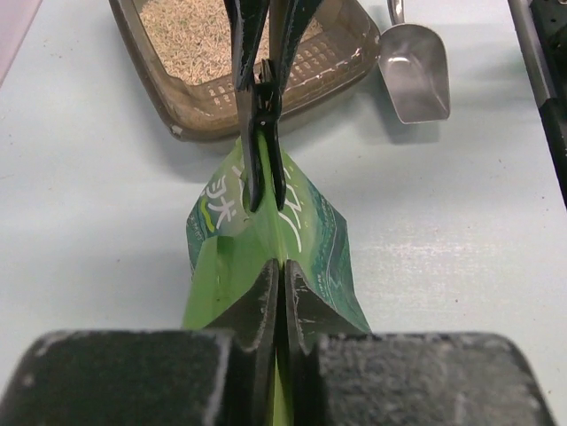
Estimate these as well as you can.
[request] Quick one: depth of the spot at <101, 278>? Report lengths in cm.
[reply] 36.1 centimeters.
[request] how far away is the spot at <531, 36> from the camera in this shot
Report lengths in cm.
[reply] 44.7 centimeters.
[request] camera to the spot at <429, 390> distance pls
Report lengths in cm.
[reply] 3.1 centimeters.
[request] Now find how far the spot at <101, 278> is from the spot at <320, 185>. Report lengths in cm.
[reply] 25.4 centimeters.
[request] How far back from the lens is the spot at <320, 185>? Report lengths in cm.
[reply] 38.7 centimeters.
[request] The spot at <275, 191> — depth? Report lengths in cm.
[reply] 17.4 centimeters.
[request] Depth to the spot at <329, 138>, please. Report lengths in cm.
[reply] 41.0 centimeters.
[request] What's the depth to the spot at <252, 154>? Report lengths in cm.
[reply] 17.5 centimeters.
